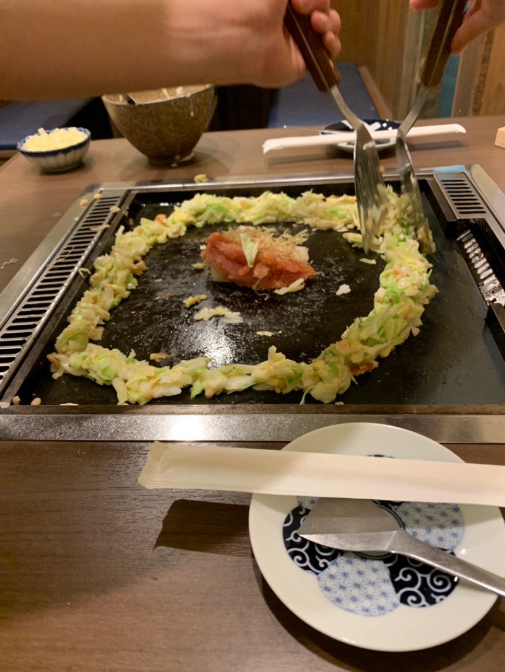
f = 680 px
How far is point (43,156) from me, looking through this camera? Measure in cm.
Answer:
77.2
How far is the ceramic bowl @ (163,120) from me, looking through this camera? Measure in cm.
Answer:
74.0
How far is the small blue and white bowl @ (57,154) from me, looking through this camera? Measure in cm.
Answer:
77.3
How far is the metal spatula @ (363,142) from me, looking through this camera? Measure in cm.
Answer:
59.8
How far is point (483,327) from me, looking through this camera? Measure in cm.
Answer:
53.8
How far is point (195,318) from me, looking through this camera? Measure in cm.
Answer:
58.4
